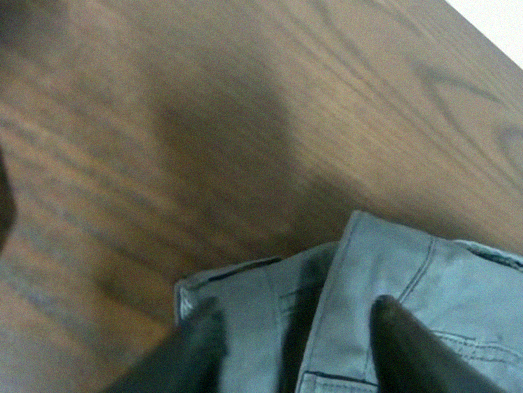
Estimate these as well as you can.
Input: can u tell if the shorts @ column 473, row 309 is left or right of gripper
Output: right
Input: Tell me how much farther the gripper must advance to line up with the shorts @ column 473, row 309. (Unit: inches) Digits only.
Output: 3.9
